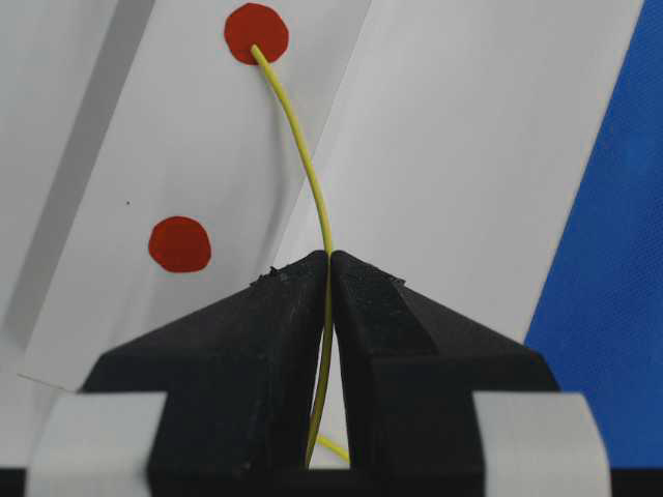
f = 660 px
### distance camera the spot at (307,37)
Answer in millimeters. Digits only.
181

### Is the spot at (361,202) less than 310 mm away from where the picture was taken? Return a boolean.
True

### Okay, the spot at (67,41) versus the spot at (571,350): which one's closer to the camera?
spot at (67,41)

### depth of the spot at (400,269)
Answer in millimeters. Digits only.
209

